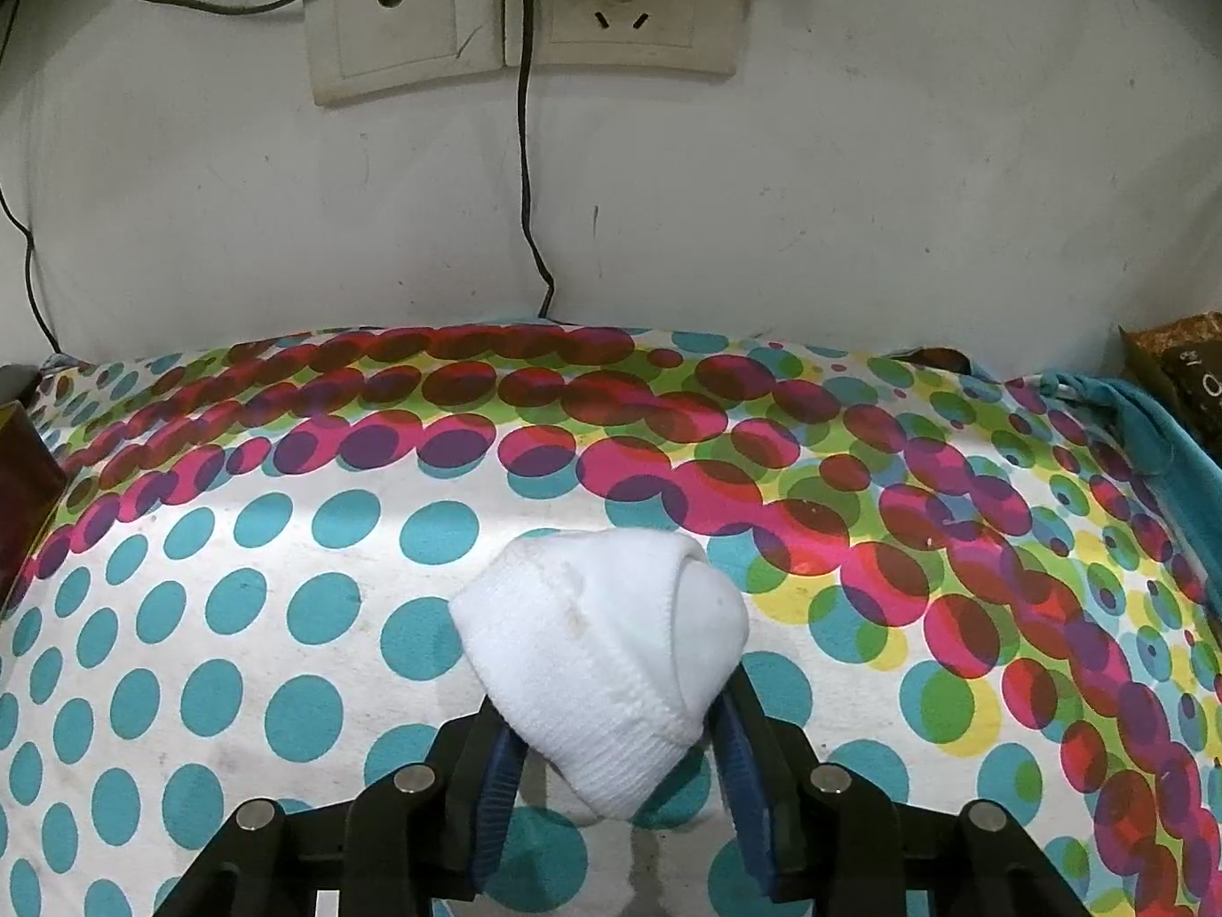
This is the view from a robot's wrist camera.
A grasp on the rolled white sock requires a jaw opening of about 0.046 m.
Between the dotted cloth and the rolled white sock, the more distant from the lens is the dotted cloth.
